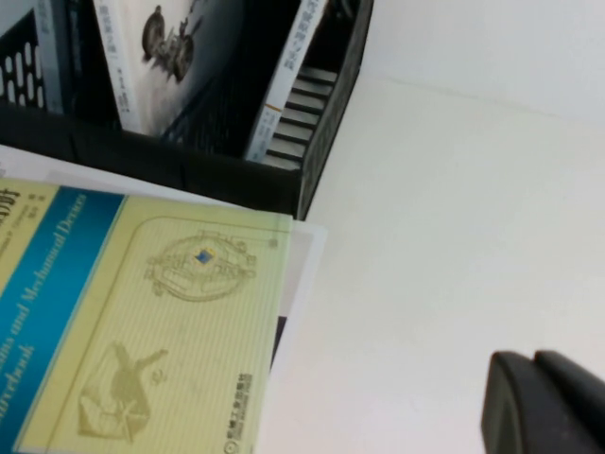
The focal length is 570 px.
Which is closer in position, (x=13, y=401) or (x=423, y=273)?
(x=13, y=401)

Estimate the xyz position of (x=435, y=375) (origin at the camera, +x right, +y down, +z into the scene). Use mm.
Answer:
(93, 94, 398)

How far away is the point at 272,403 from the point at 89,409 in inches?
4.83

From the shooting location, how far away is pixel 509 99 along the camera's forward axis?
0.595 m

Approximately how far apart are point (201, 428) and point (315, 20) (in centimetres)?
24.3

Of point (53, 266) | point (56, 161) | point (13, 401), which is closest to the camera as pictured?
point (13, 401)

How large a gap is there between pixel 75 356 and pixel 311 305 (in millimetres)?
173

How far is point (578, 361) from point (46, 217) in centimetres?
37.8

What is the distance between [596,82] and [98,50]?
0.456 meters

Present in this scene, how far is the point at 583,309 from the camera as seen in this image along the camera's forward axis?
445 millimetres

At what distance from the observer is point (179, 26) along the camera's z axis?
413 millimetres

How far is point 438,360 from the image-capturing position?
405 mm

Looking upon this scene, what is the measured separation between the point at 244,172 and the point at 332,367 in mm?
147

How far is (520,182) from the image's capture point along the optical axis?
0.529 meters

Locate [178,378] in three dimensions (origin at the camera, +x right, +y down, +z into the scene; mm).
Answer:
(-65, 74, 307)

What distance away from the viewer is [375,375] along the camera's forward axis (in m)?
0.393

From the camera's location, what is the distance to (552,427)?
85 millimetres

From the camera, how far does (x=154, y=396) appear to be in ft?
0.981

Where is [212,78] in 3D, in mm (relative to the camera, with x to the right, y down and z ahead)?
(-75, -138, 492)

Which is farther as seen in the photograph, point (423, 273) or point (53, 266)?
point (423, 273)

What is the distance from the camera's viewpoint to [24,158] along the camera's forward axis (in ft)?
1.389

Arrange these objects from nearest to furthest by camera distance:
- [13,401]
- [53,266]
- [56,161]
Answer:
1. [13,401]
2. [53,266]
3. [56,161]

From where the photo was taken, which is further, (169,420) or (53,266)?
(53,266)
